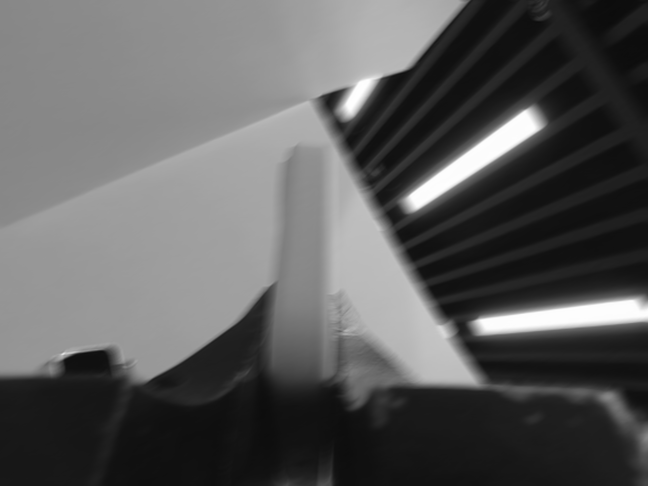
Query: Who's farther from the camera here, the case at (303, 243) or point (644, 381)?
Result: point (644, 381)
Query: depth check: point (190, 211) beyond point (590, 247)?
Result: no
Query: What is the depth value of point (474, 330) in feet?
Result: 9.7
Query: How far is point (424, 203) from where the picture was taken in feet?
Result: 9.1
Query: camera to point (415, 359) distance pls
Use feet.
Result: 3.0
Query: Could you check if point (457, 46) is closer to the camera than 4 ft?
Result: no
